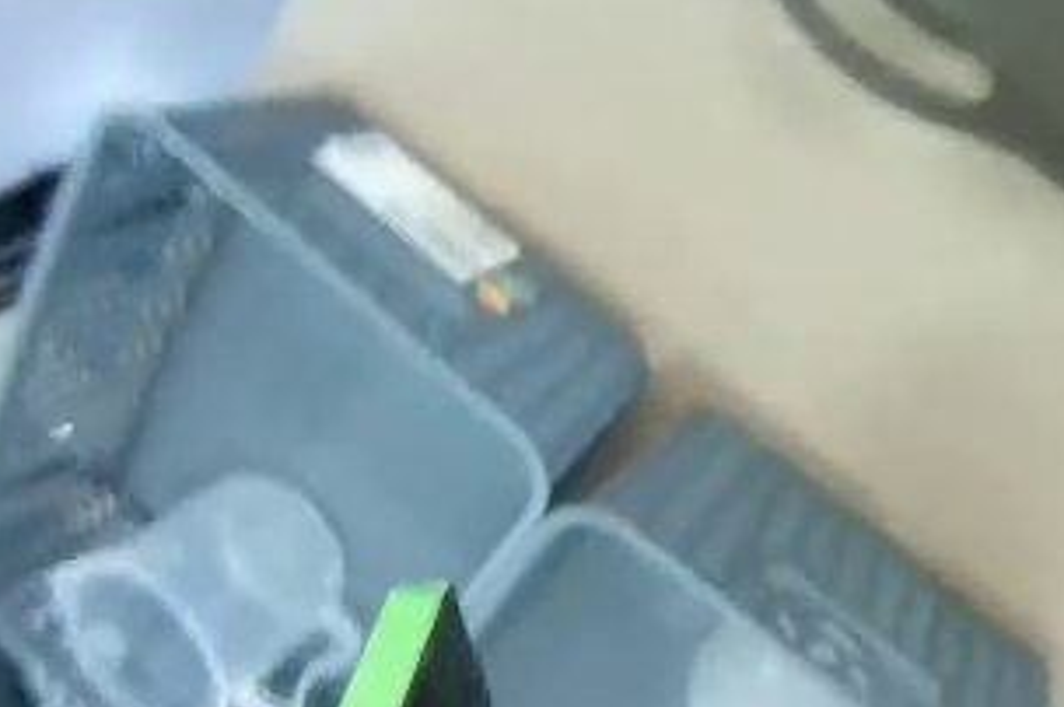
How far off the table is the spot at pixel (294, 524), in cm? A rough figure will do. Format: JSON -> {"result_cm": 3}
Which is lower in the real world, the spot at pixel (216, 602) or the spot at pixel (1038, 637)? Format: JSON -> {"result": "spot at pixel (1038, 637)"}
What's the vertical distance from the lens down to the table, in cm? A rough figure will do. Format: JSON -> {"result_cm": 47}
